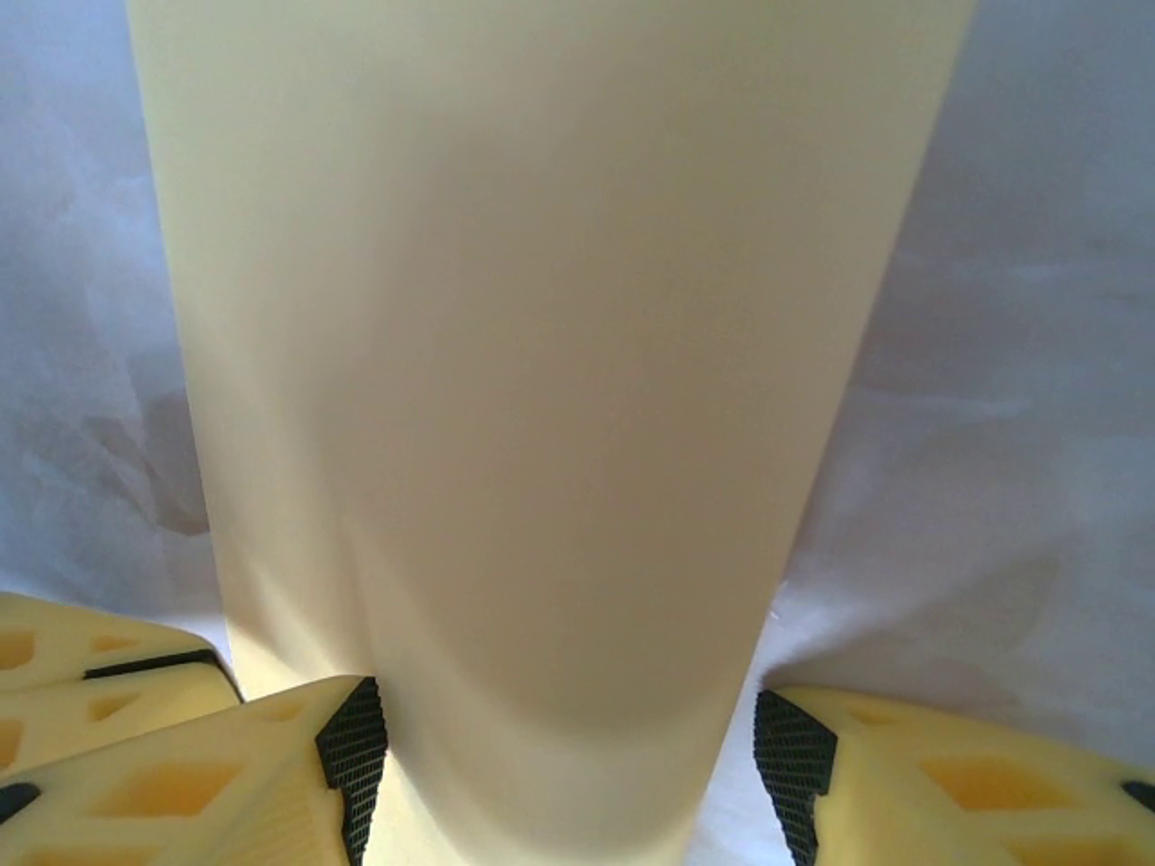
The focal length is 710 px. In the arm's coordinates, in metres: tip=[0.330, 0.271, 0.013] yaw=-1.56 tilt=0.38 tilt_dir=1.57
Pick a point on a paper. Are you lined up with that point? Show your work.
Paper: pixel (542, 361)
Where the gripper would land: (588, 697)
Error right in the picture ~ -0.007 m
Error up in the picture ~ 0.046 m
Picture right, in the arm's axes = (cos(yaw), sin(yaw)) = (cos(-1.56), sin(-1.56)) = (0.011, -1.000)
Picture up, in the arm's axes = (-sin(yaw), cos(yaw)) = (1.000, 0.011)
Move = error right * picture right + error up * picture up = -0.007 * (0.011, -1.000) + 0.046 * (1.000, 0.011) = (0.046, 0.008) m
Goal = tip + move = (0.330, 0.271) + (0.046, 0.008) = (0.376, 0.279) m
Distance to move = sqrt(0.046**2 + 0.008**2) = 0.047 m
Lined up (within 0.02 m)? 0.047 >= 0.02, so no
